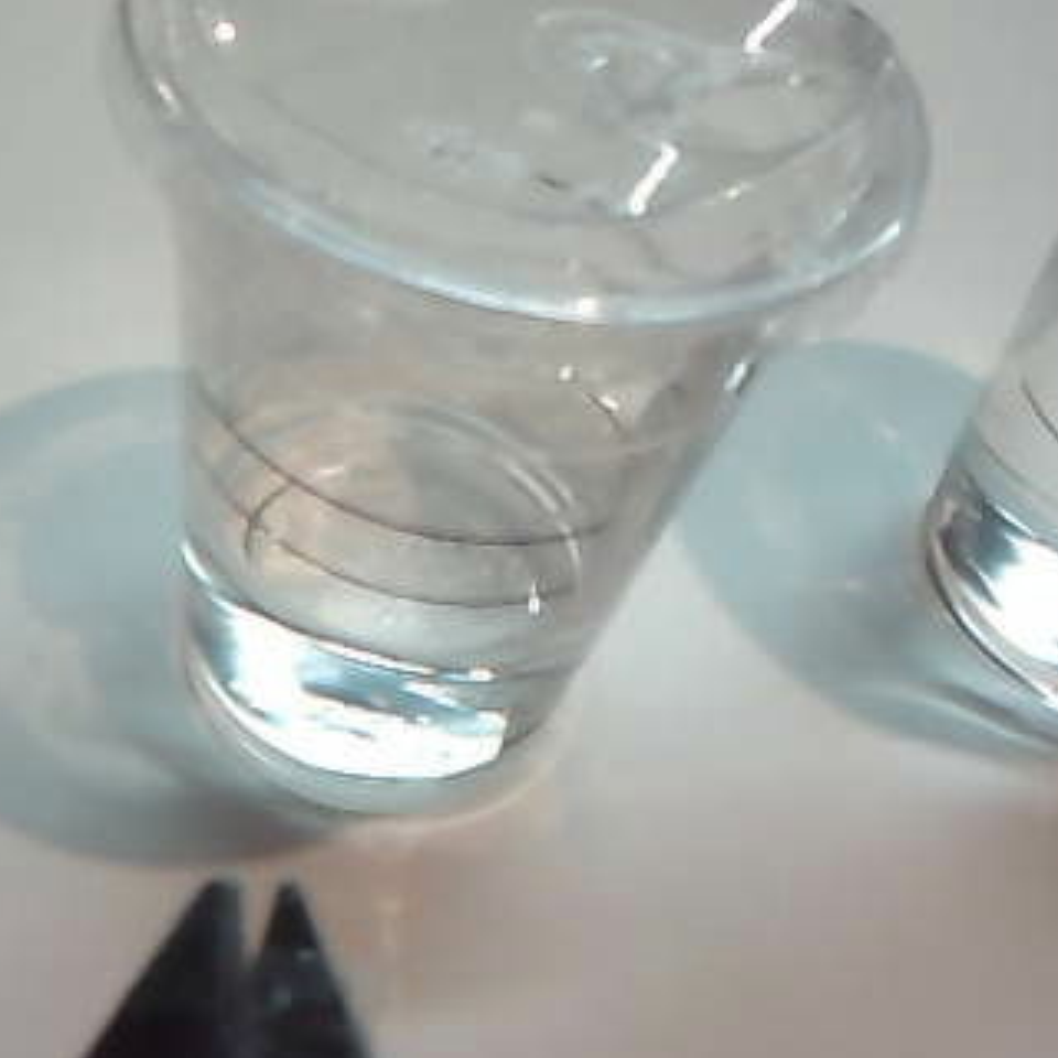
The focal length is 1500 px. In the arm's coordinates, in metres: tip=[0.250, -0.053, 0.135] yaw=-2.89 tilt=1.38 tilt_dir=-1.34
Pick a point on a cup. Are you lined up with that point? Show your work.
Cup: at (520, 147)
Going straight down, the gripper lands: below the picture
Offset right in the picture ≈ 0.021 m
Offset up in the picture ≈ 0.093 m
Picture right, in the arm's axes = (cos(yaw), sin(yaw)) = (cos(-2.89), sin(-2.89)) = (-0.969, -0.249)
Picture up, in the arm's axes = (-sin(yaw), cos(yaw)) = (0.249, -0.969)
Move = offset right × picture right + offset up × picture up = 0.021 × (-0.969, -0.249) + 0.093 × (0.249, -0.969) = (0.003, -0.095) m
New position = tip + move = (0.250, -0.053) + (0.003, -0.095) = (0.253, -0.148) m
Distance to move = √(0.003² + (-0.095)²) = 0.095 m
Lined up (within 0.02 m)? 0.095 ≥ 0.02, so no
